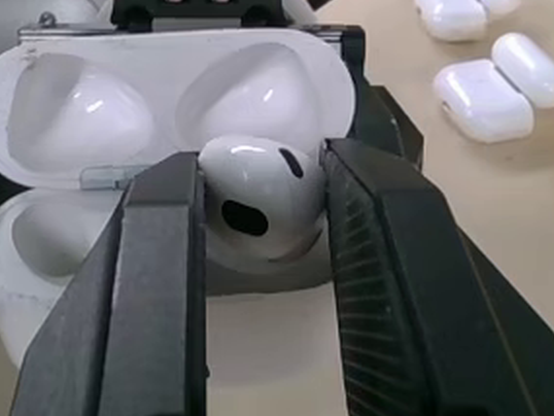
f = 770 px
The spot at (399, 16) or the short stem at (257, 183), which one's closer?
the short stem at (257, 183)
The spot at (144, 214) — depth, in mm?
about 77 mm
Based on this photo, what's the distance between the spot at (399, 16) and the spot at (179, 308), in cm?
about 42.7 cm
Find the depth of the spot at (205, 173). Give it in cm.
about 10.1 cm
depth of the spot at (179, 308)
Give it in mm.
about 66 mm
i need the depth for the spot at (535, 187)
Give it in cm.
about 34.5 cm
